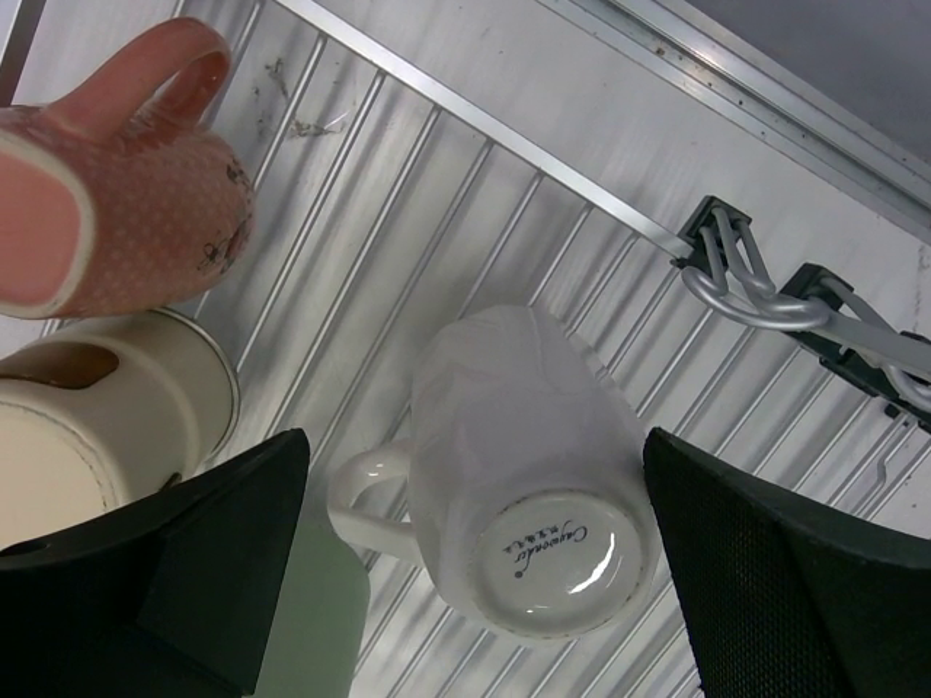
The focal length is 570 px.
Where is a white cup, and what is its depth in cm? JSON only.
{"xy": [531, 531], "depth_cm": 14.1}
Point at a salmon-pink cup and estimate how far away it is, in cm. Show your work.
Position in the image: (127, 202)
Edge pixels: (113, 56), (130, 311)
Apparent size = sqrt((130 - 113)^2 + (311 - 56)^2) = 256 px
Actual size ≈ 6.8 cm
Distance from the camera = focal length * actual size / apparent size = 570 * 6.8 / 256 = 15.1 cm
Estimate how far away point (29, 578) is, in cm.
6.2
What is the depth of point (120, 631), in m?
0.076
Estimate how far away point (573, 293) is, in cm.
29.0
